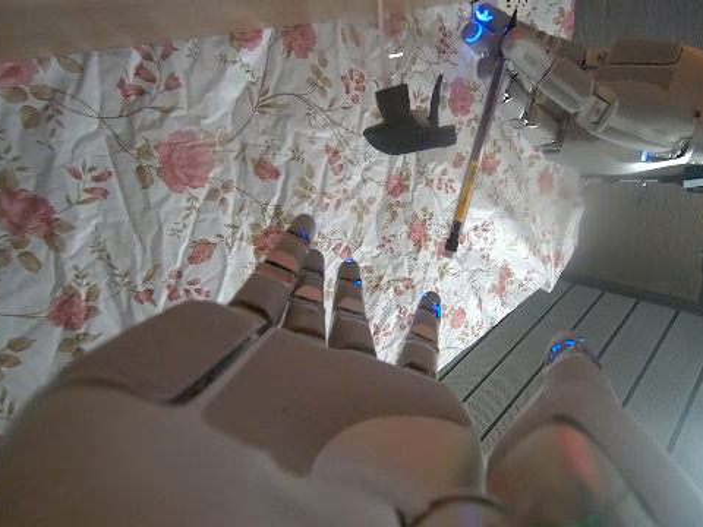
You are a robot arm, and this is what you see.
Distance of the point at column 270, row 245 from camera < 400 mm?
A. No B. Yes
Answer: A
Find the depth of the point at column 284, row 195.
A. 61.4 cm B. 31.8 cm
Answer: A
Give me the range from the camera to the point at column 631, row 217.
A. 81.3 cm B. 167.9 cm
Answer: B
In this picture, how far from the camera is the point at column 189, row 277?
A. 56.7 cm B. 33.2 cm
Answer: A
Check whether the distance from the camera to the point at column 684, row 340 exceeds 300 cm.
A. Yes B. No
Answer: B
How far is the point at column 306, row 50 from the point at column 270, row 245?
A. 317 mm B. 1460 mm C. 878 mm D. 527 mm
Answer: A
